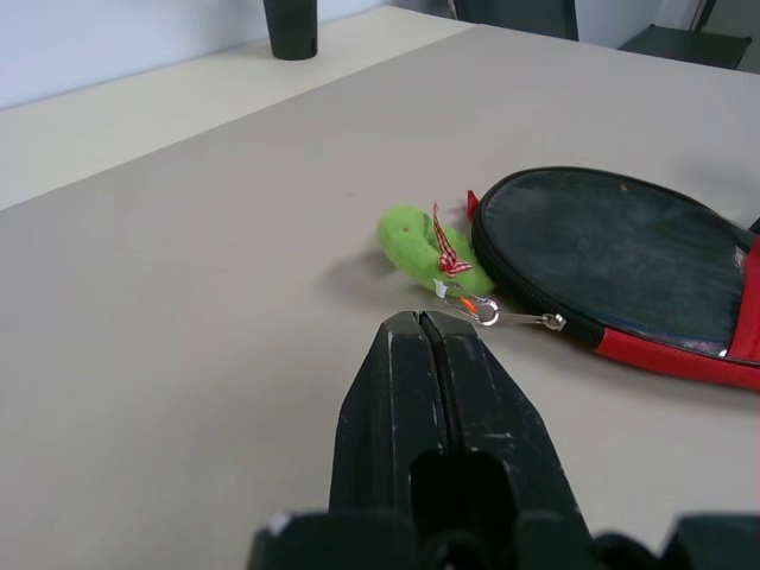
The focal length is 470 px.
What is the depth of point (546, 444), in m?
0.062
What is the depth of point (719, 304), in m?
0.240
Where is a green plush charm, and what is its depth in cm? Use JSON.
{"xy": [431, 252], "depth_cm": 25.2}
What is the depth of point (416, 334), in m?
0.078
